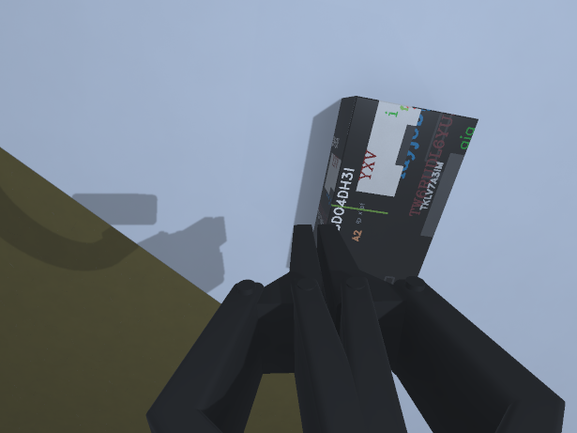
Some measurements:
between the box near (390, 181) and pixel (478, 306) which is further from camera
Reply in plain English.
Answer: Comparing the box near (390, 181) with pixel (478, 306), the object at greater depth is pixel (478, 306).
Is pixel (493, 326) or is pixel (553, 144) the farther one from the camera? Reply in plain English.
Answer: Of pixel (493, 326) and pixel (553, 144), the more distant from the viewpoint is pixel (493, 326).
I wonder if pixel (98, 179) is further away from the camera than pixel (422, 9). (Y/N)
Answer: Y.
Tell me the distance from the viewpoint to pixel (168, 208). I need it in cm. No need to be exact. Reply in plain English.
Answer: The camera sees pixel (168, 208) at a depth of 25 centimeters.
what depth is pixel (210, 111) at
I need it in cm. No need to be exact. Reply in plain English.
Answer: The camera is separated from pixel (210, 111) by 22 centimeters.
